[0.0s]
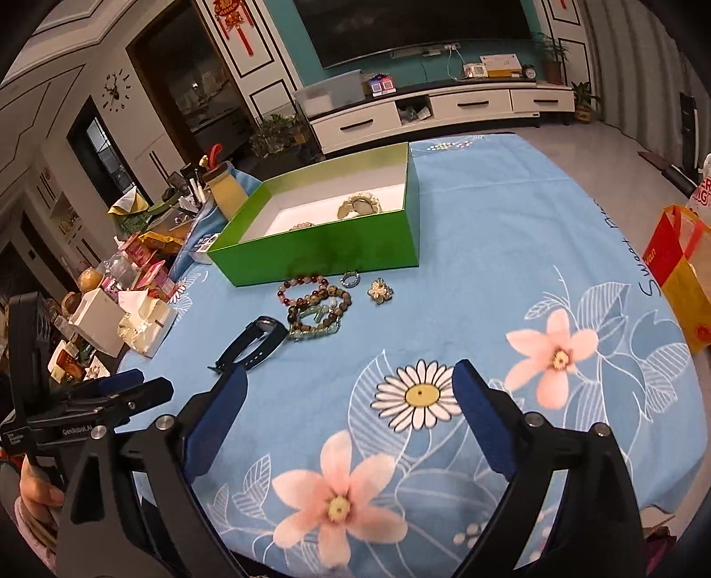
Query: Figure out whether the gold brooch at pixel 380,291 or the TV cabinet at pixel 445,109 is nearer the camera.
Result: The gold brooch
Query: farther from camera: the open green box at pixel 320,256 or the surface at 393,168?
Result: The surface at 393,168
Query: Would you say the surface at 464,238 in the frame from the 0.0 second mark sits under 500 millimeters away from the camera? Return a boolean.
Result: True
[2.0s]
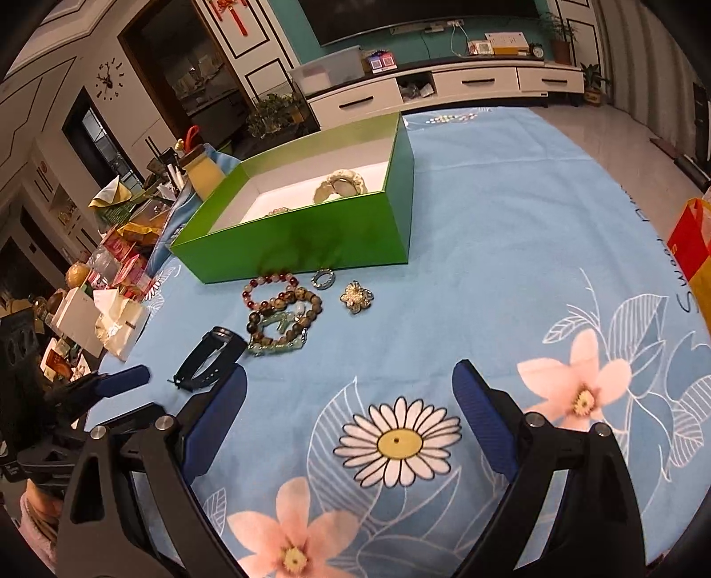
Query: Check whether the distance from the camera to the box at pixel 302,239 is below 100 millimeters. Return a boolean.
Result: False
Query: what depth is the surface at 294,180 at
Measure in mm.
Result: 408 millimeters
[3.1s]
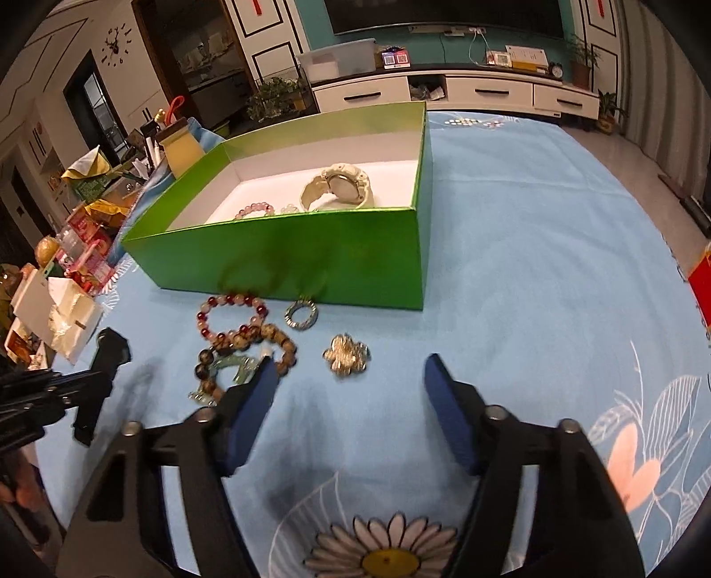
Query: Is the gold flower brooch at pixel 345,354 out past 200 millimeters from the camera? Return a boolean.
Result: False
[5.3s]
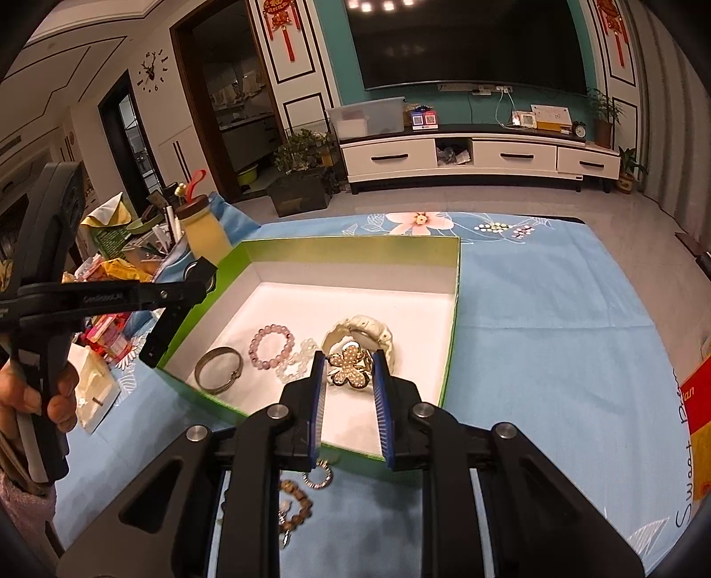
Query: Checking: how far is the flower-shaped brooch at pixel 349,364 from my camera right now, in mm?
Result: 116 millimeters
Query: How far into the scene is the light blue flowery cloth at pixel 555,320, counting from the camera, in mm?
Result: 222 millimeters
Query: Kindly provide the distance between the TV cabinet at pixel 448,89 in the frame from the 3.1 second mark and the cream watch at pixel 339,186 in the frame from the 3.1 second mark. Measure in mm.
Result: 1649 millimeters
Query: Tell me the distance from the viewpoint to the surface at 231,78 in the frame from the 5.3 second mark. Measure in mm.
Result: 2872 millimeters
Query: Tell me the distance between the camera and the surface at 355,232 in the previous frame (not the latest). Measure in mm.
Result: 125 millimeters
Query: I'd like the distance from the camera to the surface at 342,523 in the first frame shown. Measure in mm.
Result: 143 millimeters
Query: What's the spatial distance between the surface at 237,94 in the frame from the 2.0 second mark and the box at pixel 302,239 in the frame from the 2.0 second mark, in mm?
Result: 4089 millimeters
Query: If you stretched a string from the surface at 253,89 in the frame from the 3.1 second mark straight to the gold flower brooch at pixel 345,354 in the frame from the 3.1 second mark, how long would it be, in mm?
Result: 2291 millimeters
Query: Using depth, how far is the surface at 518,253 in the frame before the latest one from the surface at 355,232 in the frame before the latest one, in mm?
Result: 128 millimeters
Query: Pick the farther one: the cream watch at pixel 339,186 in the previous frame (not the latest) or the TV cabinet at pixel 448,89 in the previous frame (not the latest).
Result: The TV cabinet
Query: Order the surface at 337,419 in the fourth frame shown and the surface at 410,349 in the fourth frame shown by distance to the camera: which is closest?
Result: The surface at 337,419 in the fourth frame shown
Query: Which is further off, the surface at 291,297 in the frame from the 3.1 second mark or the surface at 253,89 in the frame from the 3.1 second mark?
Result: The surface at 253,89 in the frame from the 3.1 second mark
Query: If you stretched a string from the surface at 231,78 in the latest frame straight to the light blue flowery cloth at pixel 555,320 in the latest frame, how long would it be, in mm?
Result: 4592 millimeters
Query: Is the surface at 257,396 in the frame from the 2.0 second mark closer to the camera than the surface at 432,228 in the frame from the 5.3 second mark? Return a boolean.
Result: True
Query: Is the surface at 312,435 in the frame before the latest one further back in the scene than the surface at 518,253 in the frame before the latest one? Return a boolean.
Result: False
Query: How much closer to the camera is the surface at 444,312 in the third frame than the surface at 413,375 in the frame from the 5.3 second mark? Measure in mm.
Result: 63 millimeters
